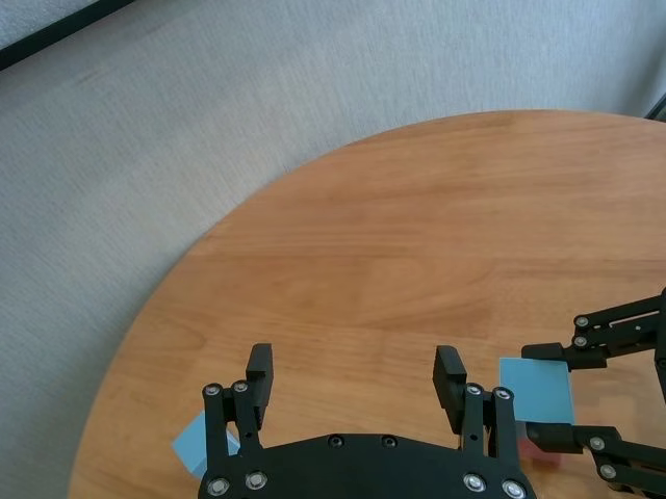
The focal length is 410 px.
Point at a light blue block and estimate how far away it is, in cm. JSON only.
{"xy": [539, 384], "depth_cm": 18.8}
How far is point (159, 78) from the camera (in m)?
0.413
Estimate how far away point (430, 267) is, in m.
0.343
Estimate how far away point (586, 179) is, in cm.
34.9
